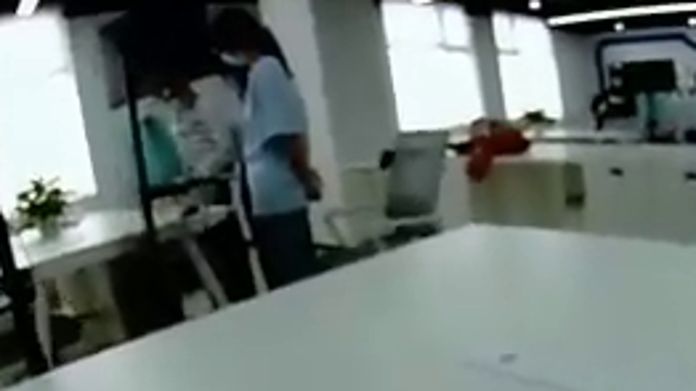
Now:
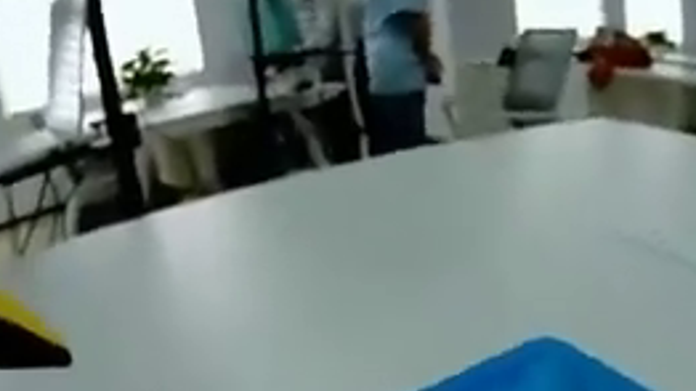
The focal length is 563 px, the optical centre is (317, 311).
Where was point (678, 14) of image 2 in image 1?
[556, 88]
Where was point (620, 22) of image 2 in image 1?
[498, 106]
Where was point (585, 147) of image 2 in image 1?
[444, 268]
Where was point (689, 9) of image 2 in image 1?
[566, 81]
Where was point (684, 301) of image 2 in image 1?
out of view
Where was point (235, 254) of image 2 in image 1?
out of view
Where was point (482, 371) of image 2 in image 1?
out of view
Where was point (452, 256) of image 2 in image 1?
out of view
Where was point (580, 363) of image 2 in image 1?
out of view
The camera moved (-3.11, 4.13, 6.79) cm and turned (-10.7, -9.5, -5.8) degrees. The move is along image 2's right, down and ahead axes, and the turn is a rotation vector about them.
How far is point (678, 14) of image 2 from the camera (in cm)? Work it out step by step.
Match in image 1: (556, 88)
Lens distortion: too large to triangulate
Depth by eye ≈ 480.8 cm
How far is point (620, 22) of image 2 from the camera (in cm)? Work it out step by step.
Match in image 1: (498, 106)
Lens distortion: too large to triangulate
Depth by eye ≈ 471.1 cm
